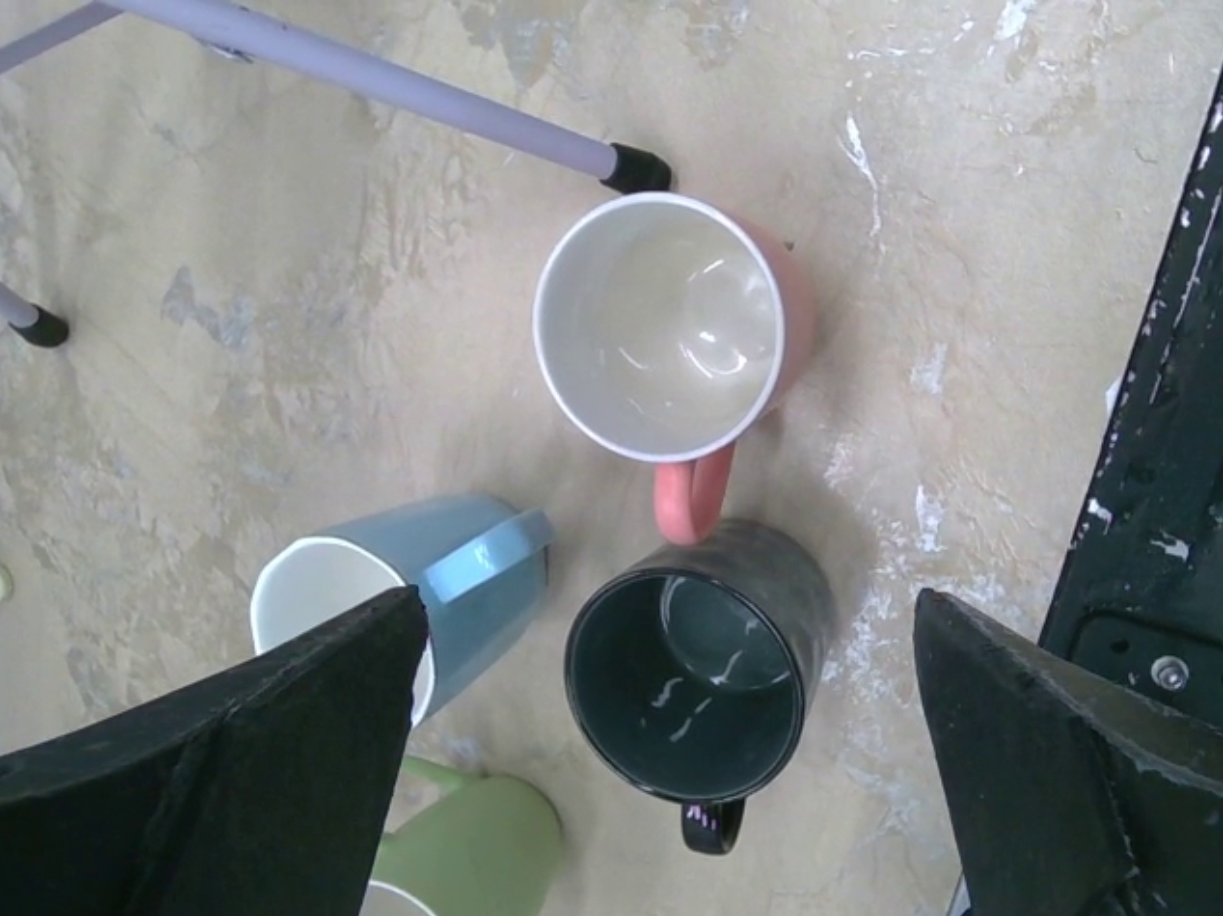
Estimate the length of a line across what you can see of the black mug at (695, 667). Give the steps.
Real size ~ 11.2 cm
Edge pixels: (624, 777), (782, 535)
Size in the image = sqrt((782 - 624)**2 + (777 - 535)**2) = 289 px
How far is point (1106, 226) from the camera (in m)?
0.301
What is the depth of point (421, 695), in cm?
29.4
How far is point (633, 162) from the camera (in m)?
0.325
